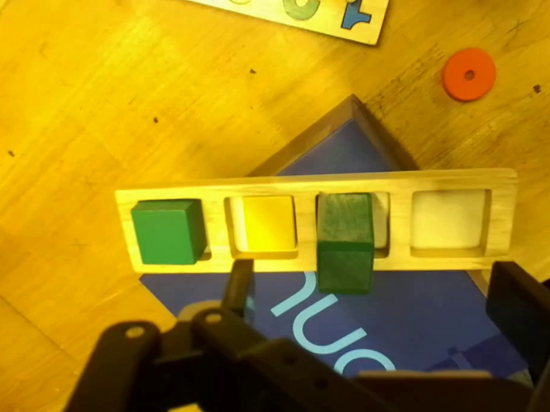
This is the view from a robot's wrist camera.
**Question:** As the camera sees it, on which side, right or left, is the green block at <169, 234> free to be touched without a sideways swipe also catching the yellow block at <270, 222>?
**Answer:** left

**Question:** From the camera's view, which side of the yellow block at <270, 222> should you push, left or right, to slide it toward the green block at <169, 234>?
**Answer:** right

